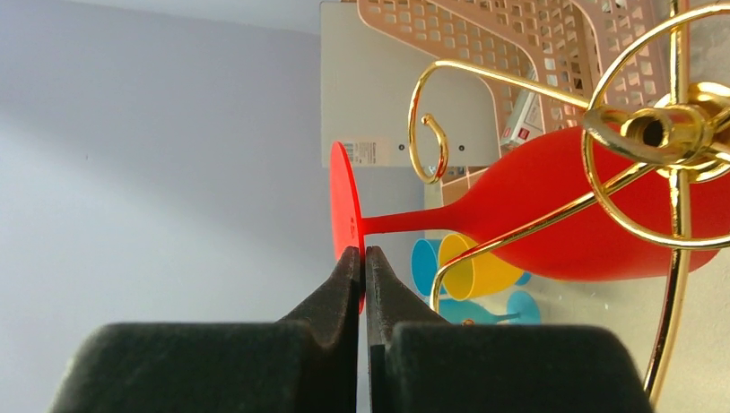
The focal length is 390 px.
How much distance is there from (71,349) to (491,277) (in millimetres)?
786

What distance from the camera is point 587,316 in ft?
1.61

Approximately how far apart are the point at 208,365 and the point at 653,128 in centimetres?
10.9

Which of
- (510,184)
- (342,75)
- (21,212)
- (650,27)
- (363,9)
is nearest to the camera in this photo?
(510,184)

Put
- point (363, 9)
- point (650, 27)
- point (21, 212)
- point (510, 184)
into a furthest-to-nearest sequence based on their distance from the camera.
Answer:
1. point (21, 212)
2. point (363, 9)
3. point (650, 27)
4. point (510, 184)

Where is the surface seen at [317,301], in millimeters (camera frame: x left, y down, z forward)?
(11, 22, 89)

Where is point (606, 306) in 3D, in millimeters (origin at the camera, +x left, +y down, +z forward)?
(-293, 122, 464)

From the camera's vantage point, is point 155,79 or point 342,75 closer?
point 342,75

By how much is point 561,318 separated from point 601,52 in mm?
345

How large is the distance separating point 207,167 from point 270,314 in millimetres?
338

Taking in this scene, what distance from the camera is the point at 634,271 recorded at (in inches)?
6.87

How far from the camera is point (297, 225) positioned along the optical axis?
854 millimetres

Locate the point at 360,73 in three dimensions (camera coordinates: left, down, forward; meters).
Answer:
(0.006, -0.184, 0.539)

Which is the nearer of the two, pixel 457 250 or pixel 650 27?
pixel 650 27

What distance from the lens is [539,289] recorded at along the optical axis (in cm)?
56.9

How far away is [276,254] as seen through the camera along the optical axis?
0.84 metres

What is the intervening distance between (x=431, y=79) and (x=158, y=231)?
0.60 metres

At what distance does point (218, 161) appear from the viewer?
80.6 cm

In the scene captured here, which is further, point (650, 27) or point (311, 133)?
point (311, 133)

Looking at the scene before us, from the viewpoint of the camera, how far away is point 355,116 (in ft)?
1.76

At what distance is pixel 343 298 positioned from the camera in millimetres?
91

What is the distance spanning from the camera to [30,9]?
71.2 cm

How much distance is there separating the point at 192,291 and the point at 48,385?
0.988 feet
